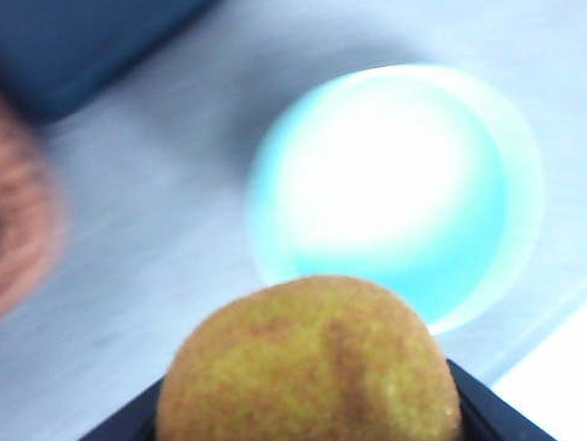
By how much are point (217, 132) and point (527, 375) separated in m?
0.22

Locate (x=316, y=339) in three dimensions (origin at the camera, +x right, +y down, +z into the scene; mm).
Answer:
(4, 19, 86)

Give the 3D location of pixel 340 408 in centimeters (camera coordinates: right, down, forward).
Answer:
(0.7, 2.8, 8.1)

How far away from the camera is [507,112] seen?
0.979ft

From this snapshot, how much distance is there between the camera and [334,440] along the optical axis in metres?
0.08

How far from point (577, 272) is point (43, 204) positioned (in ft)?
0.89

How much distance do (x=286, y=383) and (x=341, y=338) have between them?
0.036 feet

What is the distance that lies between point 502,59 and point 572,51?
40mm

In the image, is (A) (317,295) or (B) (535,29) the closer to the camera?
(A) (317,295)

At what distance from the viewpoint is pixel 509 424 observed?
0.09 meters

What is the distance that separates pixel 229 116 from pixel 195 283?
89 mm

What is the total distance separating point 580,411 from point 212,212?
238mm

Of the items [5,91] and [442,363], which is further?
[5,91]

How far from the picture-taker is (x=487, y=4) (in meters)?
0.30

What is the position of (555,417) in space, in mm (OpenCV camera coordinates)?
(151, 113, 309)

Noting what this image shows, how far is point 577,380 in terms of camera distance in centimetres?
30.9

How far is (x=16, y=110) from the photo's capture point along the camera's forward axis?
0.28 m

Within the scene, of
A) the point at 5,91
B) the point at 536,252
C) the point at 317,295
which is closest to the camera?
the point at 317,295

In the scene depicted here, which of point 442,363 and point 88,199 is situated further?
point 88,199

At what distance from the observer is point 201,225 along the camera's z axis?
0.29 metres

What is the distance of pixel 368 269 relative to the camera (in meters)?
0.30

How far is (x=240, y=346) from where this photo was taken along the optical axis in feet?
0.29

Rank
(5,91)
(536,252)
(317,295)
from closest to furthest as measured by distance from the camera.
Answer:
(317,295) < (5,91) < (536,252)
